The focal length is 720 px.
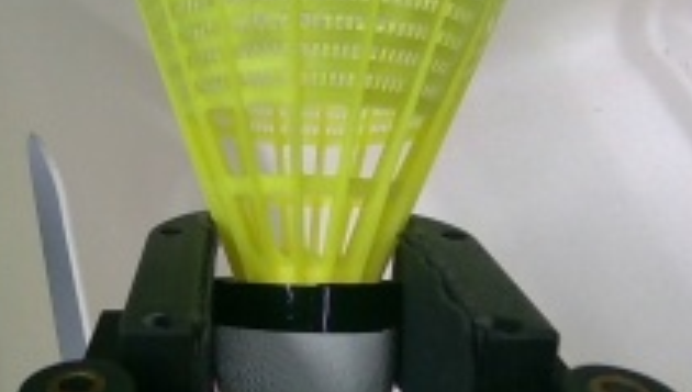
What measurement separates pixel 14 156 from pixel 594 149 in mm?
209

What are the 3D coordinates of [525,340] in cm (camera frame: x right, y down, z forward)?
(1.7, 1.4, 7.3)

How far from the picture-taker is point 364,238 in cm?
9.4

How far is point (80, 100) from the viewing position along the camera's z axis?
0.662 ft

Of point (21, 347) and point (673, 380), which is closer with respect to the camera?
point (21, 347)

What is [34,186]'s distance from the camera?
6.29 inches

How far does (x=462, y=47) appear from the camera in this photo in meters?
0.090

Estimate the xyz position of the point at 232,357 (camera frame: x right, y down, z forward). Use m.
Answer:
(-0.015, 0.021, 0.092)

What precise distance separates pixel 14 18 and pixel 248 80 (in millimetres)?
116

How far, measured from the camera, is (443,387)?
0.082m

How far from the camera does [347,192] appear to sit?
91 mm

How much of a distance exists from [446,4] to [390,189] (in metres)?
0.023

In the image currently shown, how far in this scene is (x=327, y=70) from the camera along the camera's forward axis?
86 mm

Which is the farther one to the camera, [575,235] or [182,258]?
[575,235]

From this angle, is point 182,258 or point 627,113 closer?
point 182,258

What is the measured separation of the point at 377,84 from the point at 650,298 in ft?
0.664

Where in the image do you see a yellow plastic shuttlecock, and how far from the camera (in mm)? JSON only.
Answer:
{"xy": [321, 37], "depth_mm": 84}

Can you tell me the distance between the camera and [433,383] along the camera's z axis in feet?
0.278
